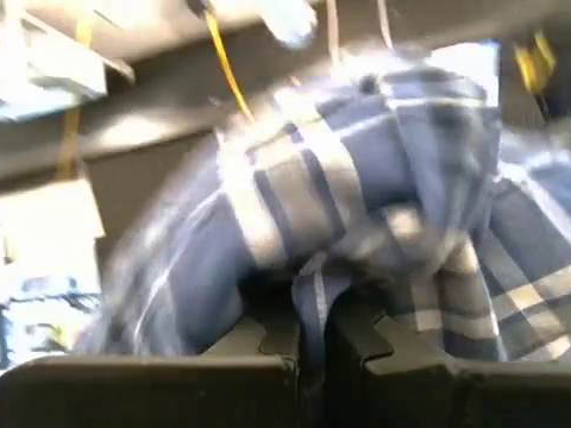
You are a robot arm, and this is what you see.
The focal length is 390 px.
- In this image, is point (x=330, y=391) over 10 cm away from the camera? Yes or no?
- no
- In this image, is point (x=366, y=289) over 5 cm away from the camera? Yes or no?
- yes
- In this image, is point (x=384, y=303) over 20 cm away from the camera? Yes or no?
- no
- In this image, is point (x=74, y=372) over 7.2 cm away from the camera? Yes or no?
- no
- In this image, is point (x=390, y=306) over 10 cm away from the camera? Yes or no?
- no
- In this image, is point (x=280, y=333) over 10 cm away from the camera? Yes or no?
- no
